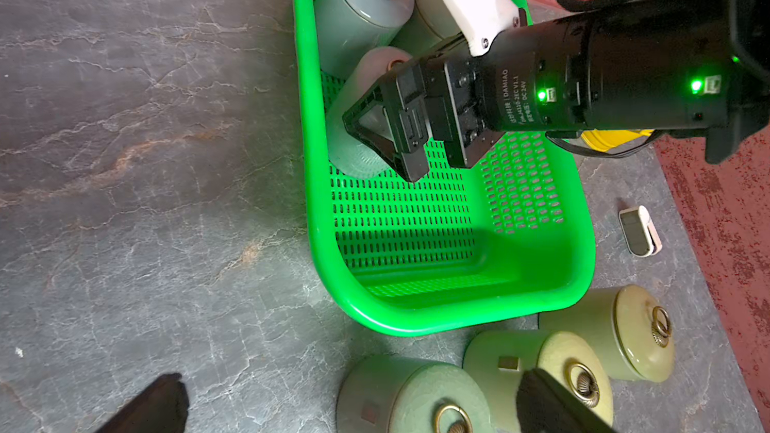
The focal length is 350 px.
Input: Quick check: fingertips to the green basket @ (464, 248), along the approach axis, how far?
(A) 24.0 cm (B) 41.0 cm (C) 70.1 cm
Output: A
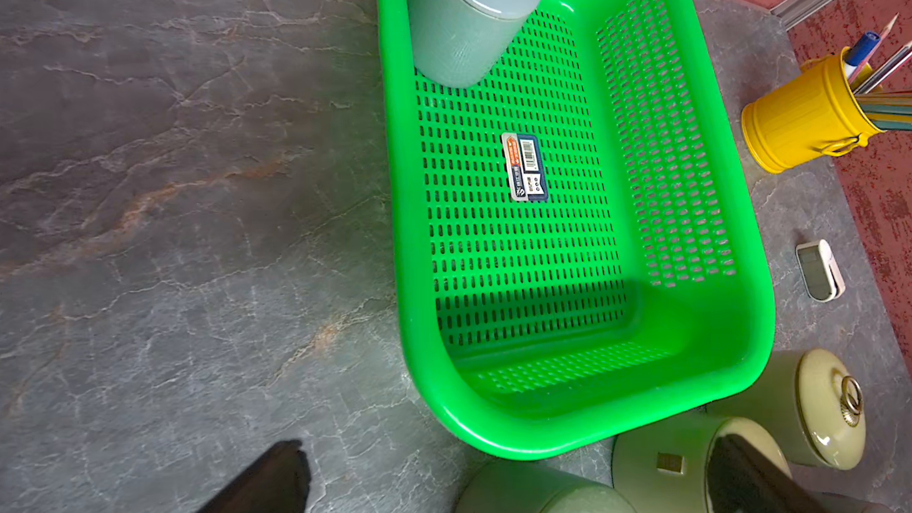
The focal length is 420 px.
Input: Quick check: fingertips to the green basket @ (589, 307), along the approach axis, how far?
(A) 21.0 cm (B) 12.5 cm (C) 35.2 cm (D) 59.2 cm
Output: A
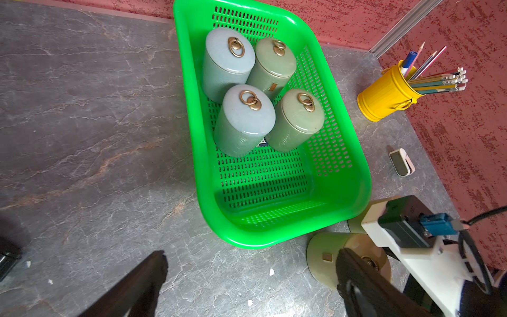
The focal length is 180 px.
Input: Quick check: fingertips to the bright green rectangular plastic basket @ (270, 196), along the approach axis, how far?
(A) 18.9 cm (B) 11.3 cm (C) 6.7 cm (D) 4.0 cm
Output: A
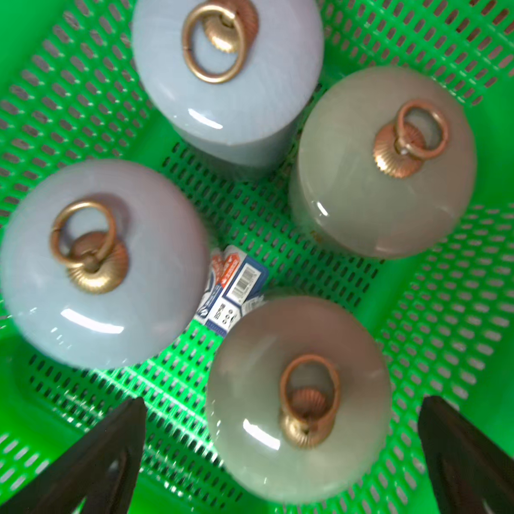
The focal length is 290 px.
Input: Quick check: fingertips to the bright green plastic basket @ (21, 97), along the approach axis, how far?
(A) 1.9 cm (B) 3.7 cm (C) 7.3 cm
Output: C
